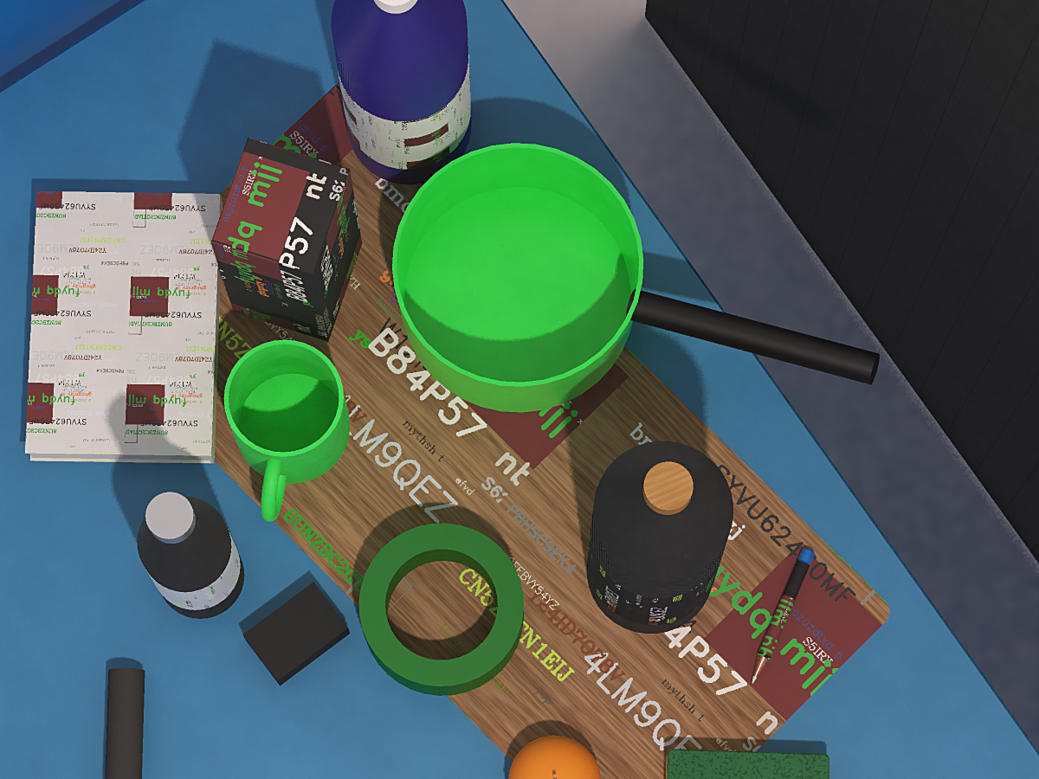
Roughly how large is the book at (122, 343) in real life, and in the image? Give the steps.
Actual size ~ 19.0 cm
Edge pixels: (119, 462), (128, 192)
Size in pixels = sqrt((128 - 119)**2 + (462 - 192)**2) = 270 px
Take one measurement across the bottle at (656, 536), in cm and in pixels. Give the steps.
Actual size ~ 8.4 cm
Edge pixels: (590, 526), (724, 548)
Size in pixels = sqrt((724 - 590)**2 + (548 - 526)**2) = 136 px
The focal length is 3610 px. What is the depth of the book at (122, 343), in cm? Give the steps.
Distance = focal length * actual size / size in pixels = 3610 * 19.0 / 270 = 254.0 cm
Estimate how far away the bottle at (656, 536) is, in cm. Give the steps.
Distance = focal length * actual size / size in pixels = 3610 * 8.4 / 136 = 223.0 cm
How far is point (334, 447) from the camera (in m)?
2.464
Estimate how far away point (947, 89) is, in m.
2.733
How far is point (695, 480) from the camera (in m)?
2.226
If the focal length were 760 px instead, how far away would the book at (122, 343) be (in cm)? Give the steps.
Distance = focal length * actual size / size in pixels = 760 * 19.0 / 270 = 53.5 cm
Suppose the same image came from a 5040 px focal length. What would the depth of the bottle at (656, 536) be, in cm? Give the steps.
Distance = focal length * actual size / size in pixels = 5040 * 8.4 / 136 = 311.3 cm
